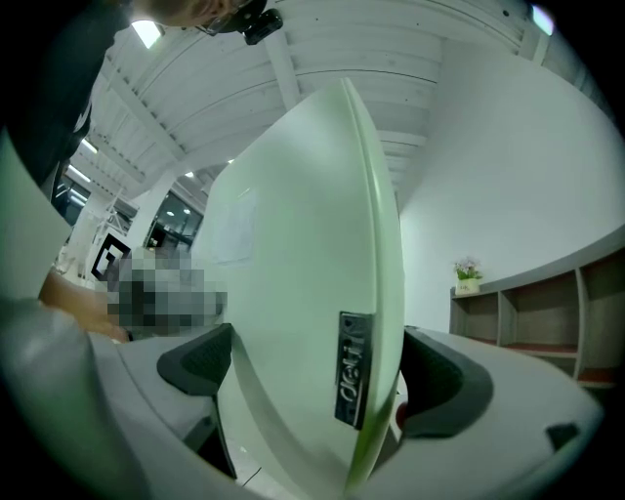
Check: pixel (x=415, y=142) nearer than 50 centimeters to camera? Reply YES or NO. NO.
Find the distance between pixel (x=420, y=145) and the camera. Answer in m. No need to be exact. Roughly 1.16 meters.
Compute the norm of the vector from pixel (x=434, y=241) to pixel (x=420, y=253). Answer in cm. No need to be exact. approx 26 centimeters
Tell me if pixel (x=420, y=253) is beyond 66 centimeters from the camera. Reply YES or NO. YES.
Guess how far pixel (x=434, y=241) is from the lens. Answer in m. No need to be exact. It's roughly 1.07 meters from the lens.
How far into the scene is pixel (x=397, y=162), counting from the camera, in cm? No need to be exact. Looks like 165 centimeters.
